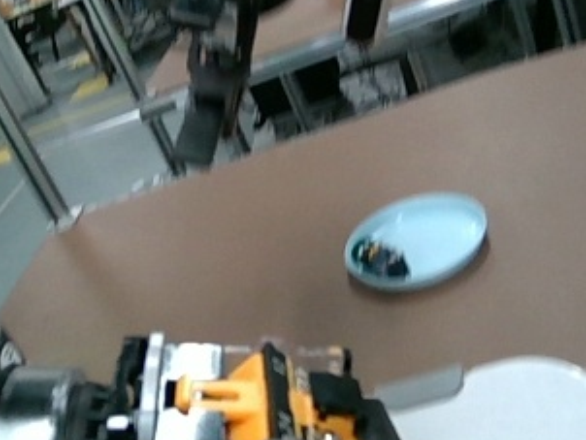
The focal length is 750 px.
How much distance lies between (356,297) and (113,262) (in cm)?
49.2

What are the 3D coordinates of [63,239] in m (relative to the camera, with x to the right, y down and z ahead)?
(-0.439, 0.037, 1.414)

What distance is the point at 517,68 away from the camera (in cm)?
132.5

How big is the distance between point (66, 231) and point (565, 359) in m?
1.00

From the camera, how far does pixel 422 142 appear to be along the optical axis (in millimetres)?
1225

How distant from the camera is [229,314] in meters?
1.00

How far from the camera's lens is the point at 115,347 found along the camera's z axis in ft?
3.39

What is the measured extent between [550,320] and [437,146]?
1.508 feet

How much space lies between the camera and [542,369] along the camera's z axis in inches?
20.91

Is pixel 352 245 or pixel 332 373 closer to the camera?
pixel 332 373

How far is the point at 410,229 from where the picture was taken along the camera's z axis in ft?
3.30

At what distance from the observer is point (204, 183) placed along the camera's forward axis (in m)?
1.39

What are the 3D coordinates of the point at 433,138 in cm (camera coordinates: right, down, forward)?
(22.4, -13.2, 121.8)

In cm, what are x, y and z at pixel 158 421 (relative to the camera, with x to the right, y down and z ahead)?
(-2.3, 3.5, 13.1)

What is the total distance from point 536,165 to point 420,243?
0.690 feet

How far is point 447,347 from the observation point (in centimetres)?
80.9

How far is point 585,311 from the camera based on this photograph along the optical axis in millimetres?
784

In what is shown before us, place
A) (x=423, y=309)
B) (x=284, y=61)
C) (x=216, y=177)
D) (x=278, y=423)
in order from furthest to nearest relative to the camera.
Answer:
(x=284, y=61), (x=216, y=177), (x=423, y=309), (x=278, y=423)

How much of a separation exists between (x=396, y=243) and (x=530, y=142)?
0.28 m

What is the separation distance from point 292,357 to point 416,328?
0.72 meters

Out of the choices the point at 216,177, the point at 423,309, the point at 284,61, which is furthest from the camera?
the point at 284,61

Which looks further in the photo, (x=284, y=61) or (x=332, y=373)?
(x=284, y=61)
